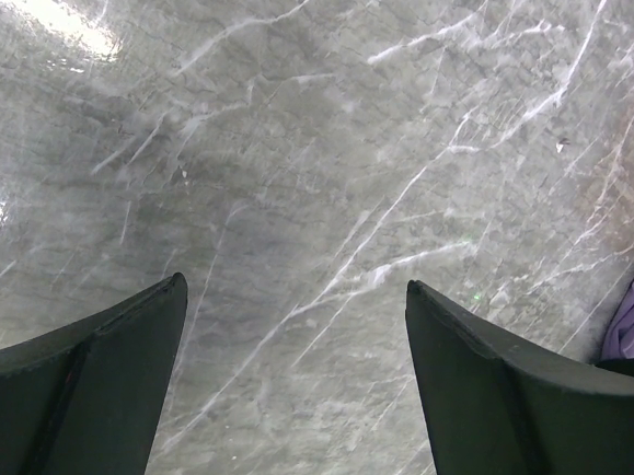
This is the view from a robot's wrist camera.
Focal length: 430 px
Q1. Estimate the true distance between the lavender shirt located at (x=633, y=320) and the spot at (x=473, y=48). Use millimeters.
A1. 398 mm

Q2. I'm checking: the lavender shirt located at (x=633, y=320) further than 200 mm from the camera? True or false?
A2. true

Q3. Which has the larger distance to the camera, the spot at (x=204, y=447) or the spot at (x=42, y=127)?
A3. the spot at (x=204, y=447)

